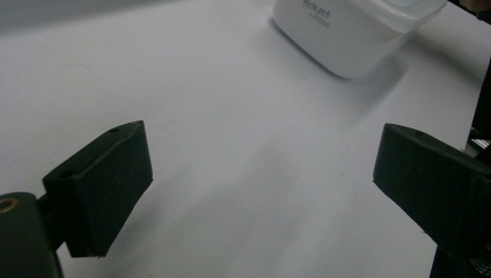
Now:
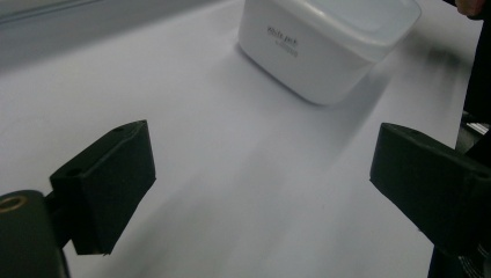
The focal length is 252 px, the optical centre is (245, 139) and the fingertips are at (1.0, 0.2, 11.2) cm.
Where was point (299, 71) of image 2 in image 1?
[328, 43]
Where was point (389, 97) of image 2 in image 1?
[407, 83]
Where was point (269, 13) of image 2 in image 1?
out of view
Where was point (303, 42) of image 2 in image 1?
[336, 13]
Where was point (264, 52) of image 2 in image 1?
[297, 25]
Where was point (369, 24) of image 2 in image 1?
[400, 3]
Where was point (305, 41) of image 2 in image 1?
[338, 12]
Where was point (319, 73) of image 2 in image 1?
[347, 45]
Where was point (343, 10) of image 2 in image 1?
out of view
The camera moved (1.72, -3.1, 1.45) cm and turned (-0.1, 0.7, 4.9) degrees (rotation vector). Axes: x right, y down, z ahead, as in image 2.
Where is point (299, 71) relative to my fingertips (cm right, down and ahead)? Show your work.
In image 1: (328, 43)
Lens distortion: small
Corrected for the turn = (328, 43) rotated by (0.1, -0.7, -4.9) degrees = (316, 36)
Disparity in y = 36 - 71 = -35 px
Pixels from centre = 36 - 139 = -103 px
Depth = (focal length · move down - pixels from centre · move ahead) / disparity = (252 · (-3.1) - (-103) · 1.45) / (-35) = (-781.2 - (-149.35)) / (-35) = -631.85 / (-35) = 18.1 cm
Right of the camera = (x - centre x) · depth / focal length = (299 - 245) · 18.1 / 252 = 3.9 cm
Down from the camera = (y - centre y) · depth / focal length = (71 - 139) · 18.1 / 252 = -4.9 cm
Offset = (right, down, depth) - fingertips = (3.9, -4.9, 18.1) - (1.0, 0.2, 11.2) = (2.9, -5.1, 6.9) cm
If I closed now, would that point be between the fingertips? no
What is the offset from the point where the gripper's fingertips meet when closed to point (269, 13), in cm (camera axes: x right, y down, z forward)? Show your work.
In image 1: out of view, so can't triangulate
Estimated depth ≈ 16.8 cm
Right of the camera = (x - centre x) · depth / focal length = (269 - 245) · 16.8 / 252 = 1.6 cm
Down from the camera = (y - centre y) · depth / focal length = (13 - 139) · 16.8 / 252 = -8.4 cm
Offset = (right, down, depth) - fingertips = (1.6, -8.4, 16.8) - (1.0, 0.2, 11.2) = (0.6, -8.6, 5.6) cm
If I closed now, would that point be between the fingertips? no
